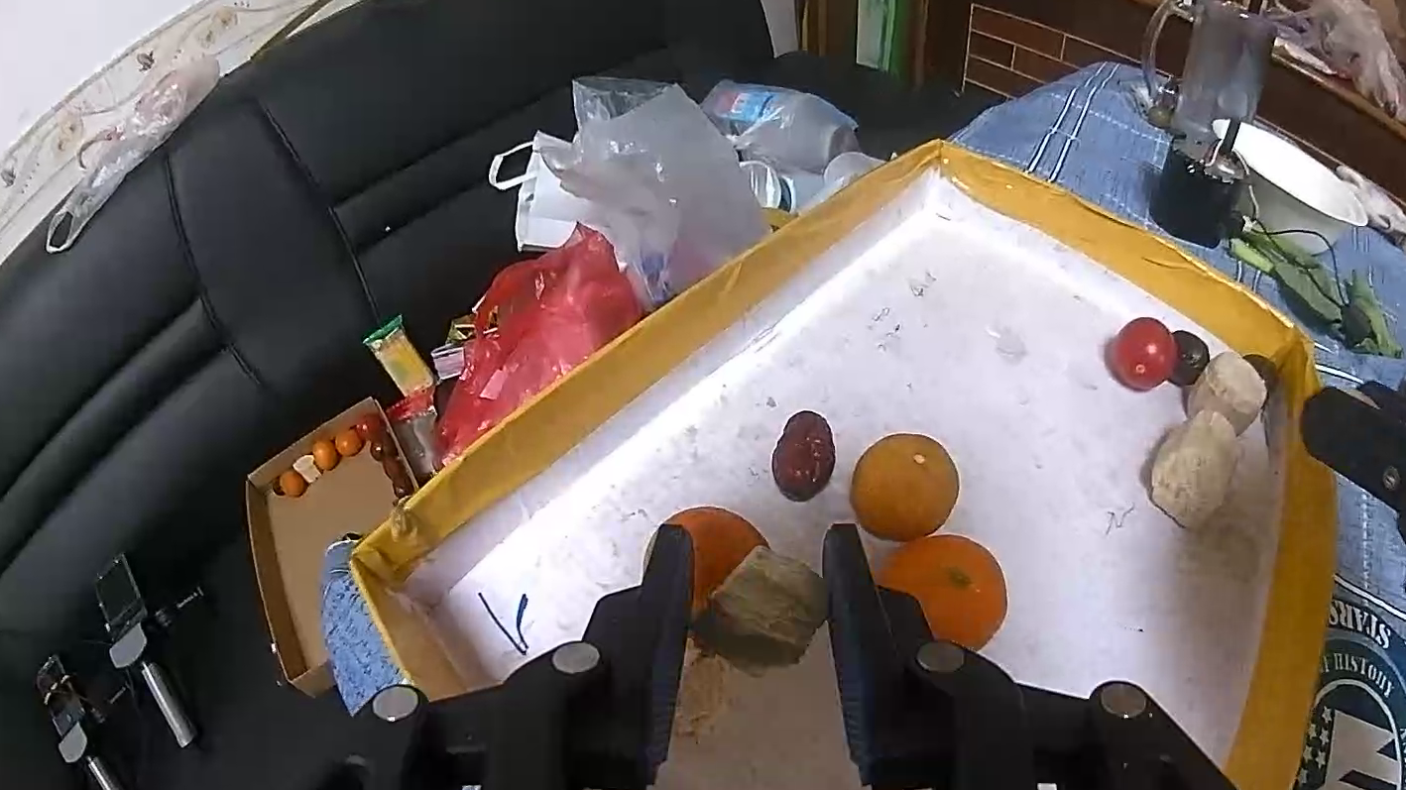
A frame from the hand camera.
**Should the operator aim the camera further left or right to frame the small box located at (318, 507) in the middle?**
Left.

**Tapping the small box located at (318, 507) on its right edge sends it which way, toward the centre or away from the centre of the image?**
Away from the centre.

